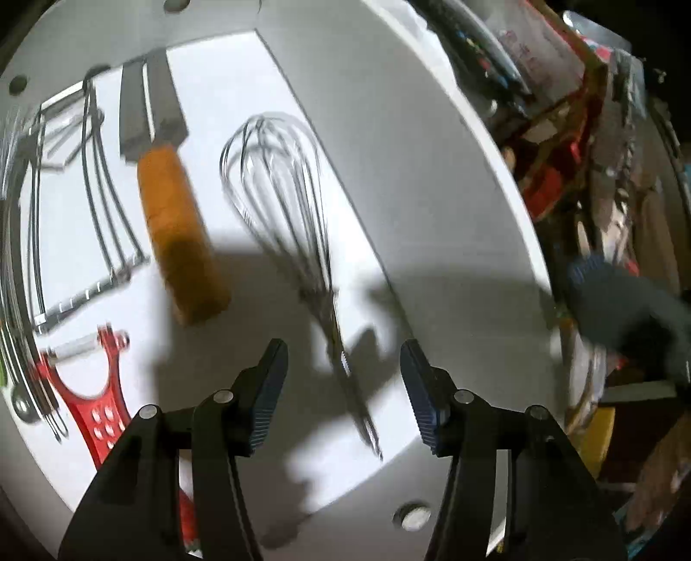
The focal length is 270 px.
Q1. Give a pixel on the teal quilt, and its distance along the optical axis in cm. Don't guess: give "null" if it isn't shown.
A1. null

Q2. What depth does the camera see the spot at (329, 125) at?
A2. 14.7 cm

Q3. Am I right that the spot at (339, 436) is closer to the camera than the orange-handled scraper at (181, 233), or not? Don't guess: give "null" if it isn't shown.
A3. No

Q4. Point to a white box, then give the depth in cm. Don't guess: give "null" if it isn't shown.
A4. (410, 143), 10.7 cm

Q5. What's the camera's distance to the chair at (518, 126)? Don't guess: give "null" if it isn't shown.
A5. null

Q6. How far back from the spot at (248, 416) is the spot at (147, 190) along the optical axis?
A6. 3.0 cm

